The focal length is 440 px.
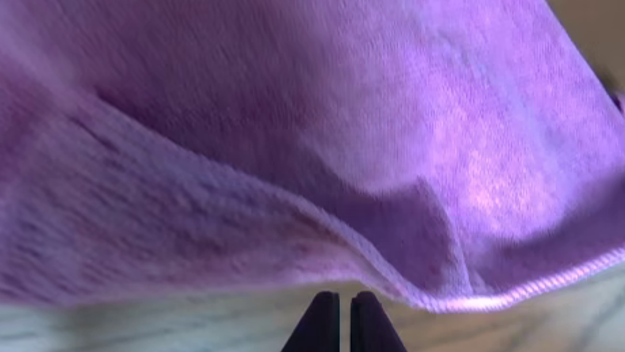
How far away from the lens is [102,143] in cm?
9.4

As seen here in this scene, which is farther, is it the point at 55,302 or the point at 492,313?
the point at 492,313

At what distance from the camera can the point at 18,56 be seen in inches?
3.79

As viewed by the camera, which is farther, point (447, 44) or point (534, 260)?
point (534, 260)

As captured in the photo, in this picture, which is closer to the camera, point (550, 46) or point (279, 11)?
point (279, 11)

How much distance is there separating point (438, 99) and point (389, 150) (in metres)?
0.021

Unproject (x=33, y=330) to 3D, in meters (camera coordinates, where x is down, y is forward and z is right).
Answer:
(0.040, 0.120, -0.072)

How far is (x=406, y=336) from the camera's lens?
0.161 meters

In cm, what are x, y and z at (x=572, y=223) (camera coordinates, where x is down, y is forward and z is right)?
(1.8, 16.3, 10.0)

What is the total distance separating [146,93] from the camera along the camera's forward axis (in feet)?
0.336

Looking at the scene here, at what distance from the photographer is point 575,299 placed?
193 millimetres

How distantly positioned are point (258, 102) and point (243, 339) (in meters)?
0.074

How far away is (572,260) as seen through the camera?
0.152m

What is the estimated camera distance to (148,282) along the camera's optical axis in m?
0.106

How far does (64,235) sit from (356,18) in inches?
3.33

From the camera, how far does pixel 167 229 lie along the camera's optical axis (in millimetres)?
99

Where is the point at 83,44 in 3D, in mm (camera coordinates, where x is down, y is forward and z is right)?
(-28, 96, -49)

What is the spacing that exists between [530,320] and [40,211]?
0.181 metres

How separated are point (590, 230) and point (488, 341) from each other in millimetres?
59

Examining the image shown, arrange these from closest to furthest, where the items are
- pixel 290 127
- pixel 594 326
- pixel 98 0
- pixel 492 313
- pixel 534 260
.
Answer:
pixel 98 0 < pixel 290 127 < pixel 534 260 < pixel 492 313 < pixel 594 326

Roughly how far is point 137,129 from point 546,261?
0.456ft

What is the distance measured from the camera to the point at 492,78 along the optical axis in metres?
0.145

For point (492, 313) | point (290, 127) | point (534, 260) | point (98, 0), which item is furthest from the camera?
point (492, 313)
